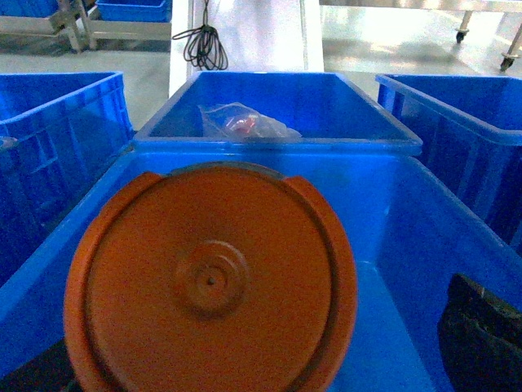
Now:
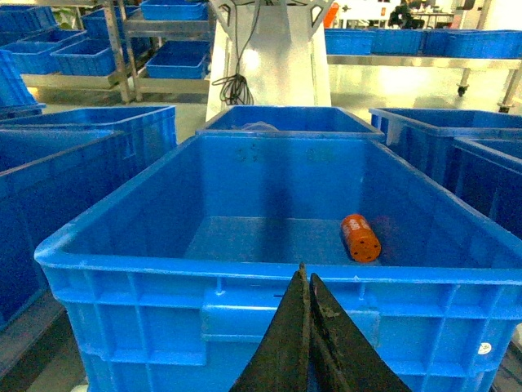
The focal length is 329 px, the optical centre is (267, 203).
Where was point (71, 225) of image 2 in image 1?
out of view
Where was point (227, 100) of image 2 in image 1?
[193, 59]
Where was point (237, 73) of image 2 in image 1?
[205, 24]
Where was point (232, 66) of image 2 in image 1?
[197, 13]
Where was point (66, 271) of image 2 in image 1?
out of view
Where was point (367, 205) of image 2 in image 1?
[396, 254]
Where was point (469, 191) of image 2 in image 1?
out of view
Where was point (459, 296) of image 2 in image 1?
out of view
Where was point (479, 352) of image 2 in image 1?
out of view
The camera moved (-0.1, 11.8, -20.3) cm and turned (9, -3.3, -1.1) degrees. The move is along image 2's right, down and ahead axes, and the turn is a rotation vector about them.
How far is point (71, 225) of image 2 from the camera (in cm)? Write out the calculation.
In image 1: out of view, so can't triangulate
Depth by eye: about 23.8 cm
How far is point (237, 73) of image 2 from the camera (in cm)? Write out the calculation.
In image 1: (205, 24)
Lens distortion: small
Corrected for the turn = (205, 24) rotated by (-9, 3.3, 1.1) degrees = (231, 86)
Shift in y = 86 - 73 = 13 px
Pixels from centre = 86 - 203 = -117 px
Depth = (focal length * move down - pixels from centre * move ahead) / shift = (329 * 11.8 - (-117) * (-20.3)) / 13 = (3882.2 - 2375.1) / 13 = 1507.1 / 13 = 115.9 cm
